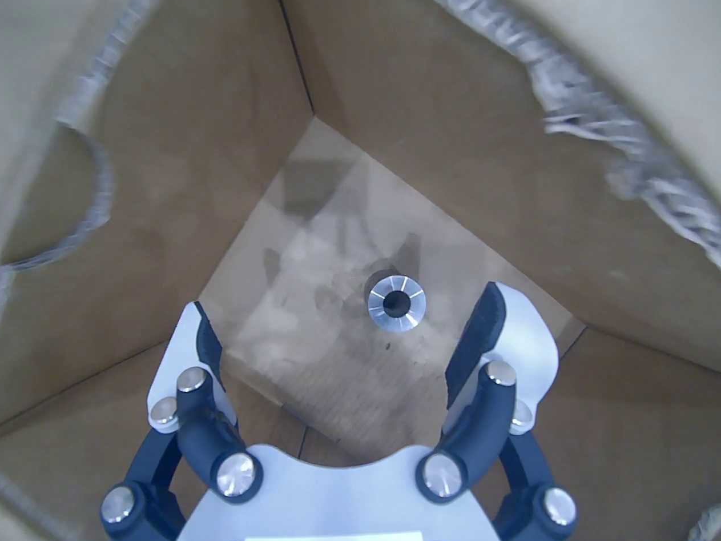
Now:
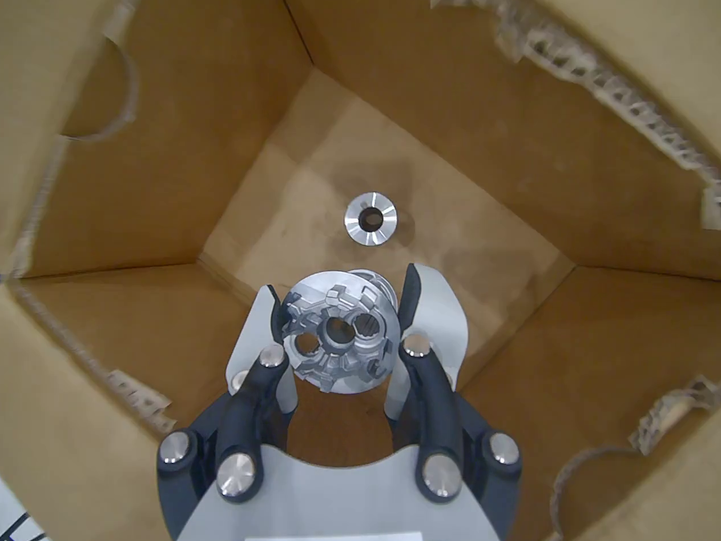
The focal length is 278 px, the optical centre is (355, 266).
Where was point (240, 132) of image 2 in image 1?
[234, 197]
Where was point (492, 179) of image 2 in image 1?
[518, 252]
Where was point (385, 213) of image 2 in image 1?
[413, 297]
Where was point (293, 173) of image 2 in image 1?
[293, 236]
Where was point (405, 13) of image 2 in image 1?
[486, 110]
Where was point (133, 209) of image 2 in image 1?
[102, 315]
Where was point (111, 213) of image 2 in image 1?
[74, 329]
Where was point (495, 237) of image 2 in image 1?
hidden
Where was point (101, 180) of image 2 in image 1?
[61, 299]
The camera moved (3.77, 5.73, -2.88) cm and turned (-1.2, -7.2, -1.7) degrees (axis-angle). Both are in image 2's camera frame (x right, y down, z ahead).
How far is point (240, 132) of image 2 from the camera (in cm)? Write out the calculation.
Match in image 1: (234, 197)
Lens distortion: small
Corrected for the turn = (234, 197) rotated by (1.2, 7.2, 1.7) degrees = (275, 191)
Parallax in y = 191 − 132 = 59 px
Pixels from centre = 191 − 266 = -75 px
Depth = (focal length × move down − pixels from centre × move ahead) ÷ parallax = (278 × 5.73 − (-75) × (-2.88)) ÷ 59 = (1592.94 − 216) ÷ 59 = 1376.94 ÷ 59 = 23.3 cm
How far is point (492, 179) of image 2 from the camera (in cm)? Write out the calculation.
Match in image 1: (518, 252)
Lens distortion: small
Corrected for the turn = (518, 252) rotated by (1.2, 7.2, 1.7) degrees = (570, 250)
Parallax in x = 570 − 492 = 78 px
Pixels from centre = 570 − 355 = 215 px
Depth = (focal length × move right − pixels from centre × move ahead) ÷ parallax = (278 × 3.77 − 215 × (-2.88)) ÷ 78 = (1048.06 − (-619.2)) ÷ 78 = 1667.26 ÷ 78 = 21.4 cm
